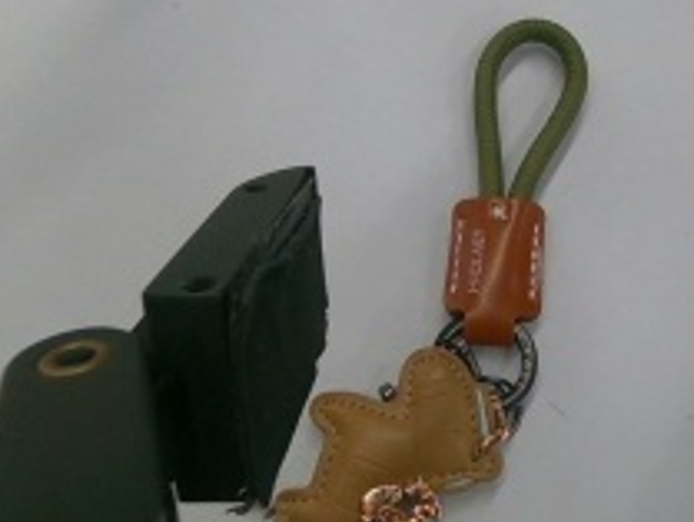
[request] Give the pixel coordinates of the keychain.
[reply] column 483, row 334
[request] Say the depth of point column 430, row 261. Report lengths in m.
[reply] 0.202
[request] Distance, point column 87, row 234 to point column 373, row 317 (m)?
[reply] 0.082
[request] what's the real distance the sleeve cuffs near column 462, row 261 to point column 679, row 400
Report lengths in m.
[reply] no sleeve cuffs in this image
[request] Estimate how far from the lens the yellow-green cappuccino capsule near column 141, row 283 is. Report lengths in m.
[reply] not found
